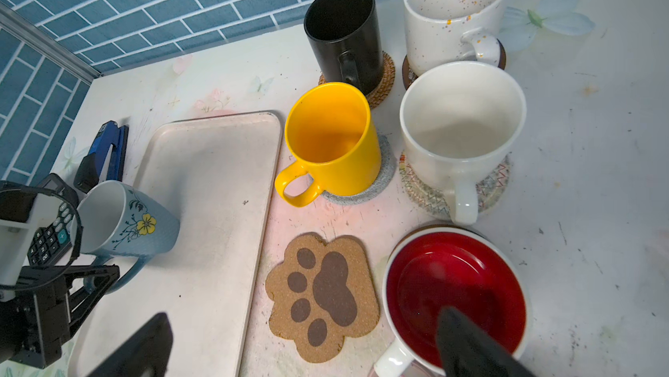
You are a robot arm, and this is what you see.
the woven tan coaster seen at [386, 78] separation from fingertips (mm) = 332
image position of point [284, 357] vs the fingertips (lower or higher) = lower
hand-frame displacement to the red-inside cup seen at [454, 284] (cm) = right 14 / down 11 / forward 11
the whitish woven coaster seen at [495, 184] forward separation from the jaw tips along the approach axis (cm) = 17
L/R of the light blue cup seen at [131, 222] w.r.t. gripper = left
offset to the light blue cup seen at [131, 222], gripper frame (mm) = left 197 / down 108 / forward 198
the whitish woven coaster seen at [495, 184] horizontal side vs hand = right
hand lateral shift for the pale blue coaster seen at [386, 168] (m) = right 0.10
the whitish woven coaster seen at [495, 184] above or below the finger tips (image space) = above
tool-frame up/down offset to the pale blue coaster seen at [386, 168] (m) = down 0.05
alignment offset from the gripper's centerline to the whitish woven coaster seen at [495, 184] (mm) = right 193 / down 45
